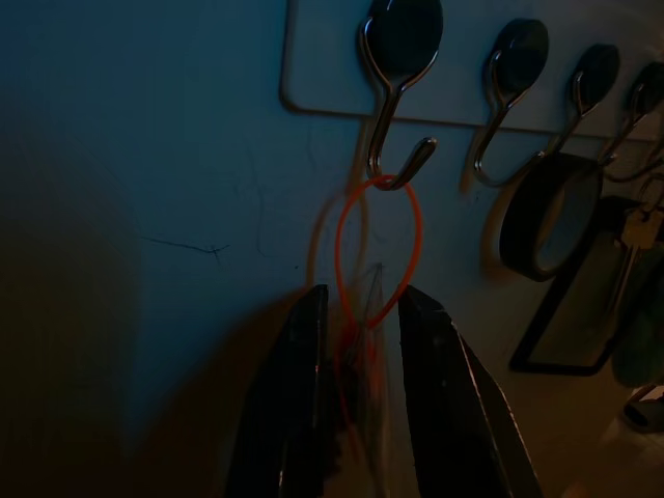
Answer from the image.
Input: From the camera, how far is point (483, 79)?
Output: about 11.3 cm
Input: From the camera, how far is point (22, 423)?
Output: about 9.4 cm
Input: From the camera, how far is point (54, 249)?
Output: about 8.0 cm
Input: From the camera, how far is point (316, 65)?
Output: about 8.8 cm
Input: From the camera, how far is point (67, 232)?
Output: about 8.0 cm
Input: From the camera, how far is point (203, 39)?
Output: about 7.6 cm
